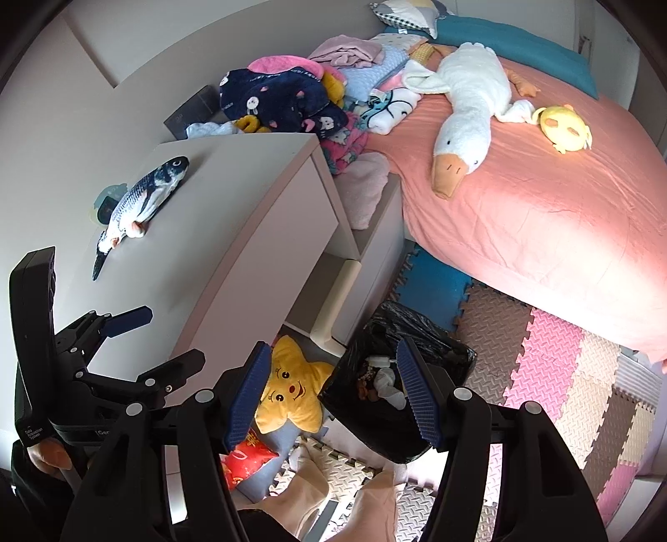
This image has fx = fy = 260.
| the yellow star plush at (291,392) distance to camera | 79.1 cm |
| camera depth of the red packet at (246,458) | 72.9 cm |
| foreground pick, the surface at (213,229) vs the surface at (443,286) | the surface at (213,229) |
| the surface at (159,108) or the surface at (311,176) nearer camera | the surface at (311,176) |
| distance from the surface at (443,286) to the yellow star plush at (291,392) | 67.0 cm |
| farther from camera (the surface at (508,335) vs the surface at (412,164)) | the surface at (508,335) |
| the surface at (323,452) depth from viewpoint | 75.2 cm |
